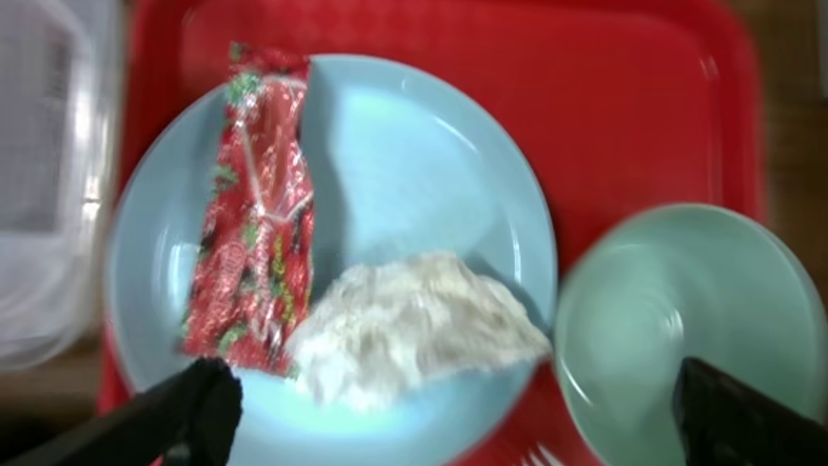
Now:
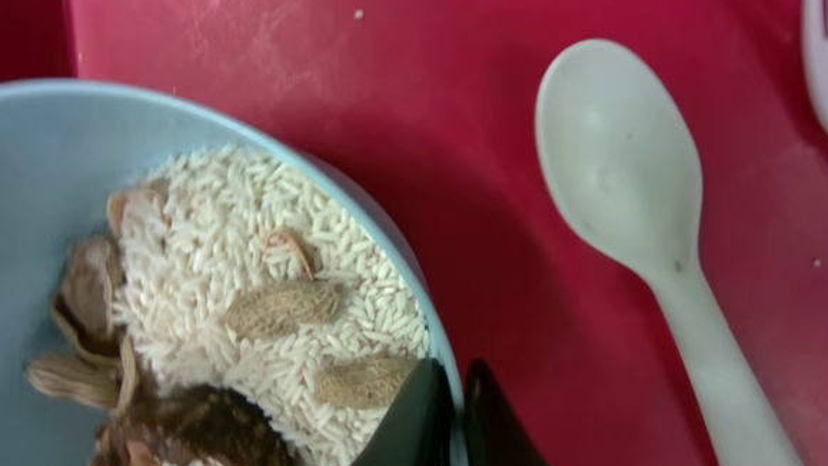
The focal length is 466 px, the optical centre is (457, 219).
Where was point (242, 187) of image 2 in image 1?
out of view
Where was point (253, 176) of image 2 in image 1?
out of view
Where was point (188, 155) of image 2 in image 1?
out of view
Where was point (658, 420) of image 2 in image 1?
out of view
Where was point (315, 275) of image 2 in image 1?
out of view
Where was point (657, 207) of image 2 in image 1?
out of view
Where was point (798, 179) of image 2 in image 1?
out of view
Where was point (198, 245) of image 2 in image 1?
out of view
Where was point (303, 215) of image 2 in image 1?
out of view
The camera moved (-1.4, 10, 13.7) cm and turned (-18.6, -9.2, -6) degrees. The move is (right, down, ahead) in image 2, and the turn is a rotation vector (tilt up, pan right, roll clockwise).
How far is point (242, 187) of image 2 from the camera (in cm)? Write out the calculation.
In image 1: out of view, so can't triangulate
Estimated depth ≈ 10.4 cm
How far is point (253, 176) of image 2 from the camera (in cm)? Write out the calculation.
In image 1: out of view, so can't triangulate
Estimated depth ≈ 10.4 cm
